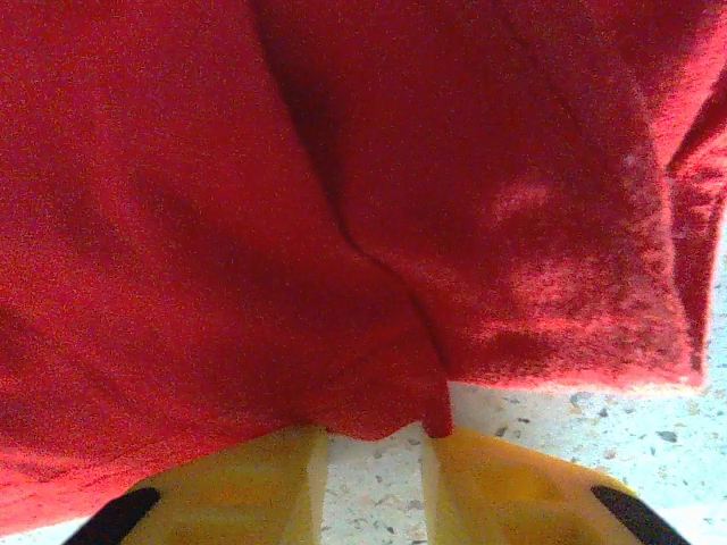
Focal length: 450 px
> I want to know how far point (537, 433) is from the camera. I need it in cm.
9.1 cm.
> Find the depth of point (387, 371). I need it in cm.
I'd estimate 8.2 cm.
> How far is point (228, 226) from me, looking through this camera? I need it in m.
Estimated at 0.071 m.
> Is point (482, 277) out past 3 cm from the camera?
Yes.
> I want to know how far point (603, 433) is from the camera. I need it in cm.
I'd say 9.1 cm.
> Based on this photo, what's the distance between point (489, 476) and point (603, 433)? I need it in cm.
Somewhere around 3.5 cm.
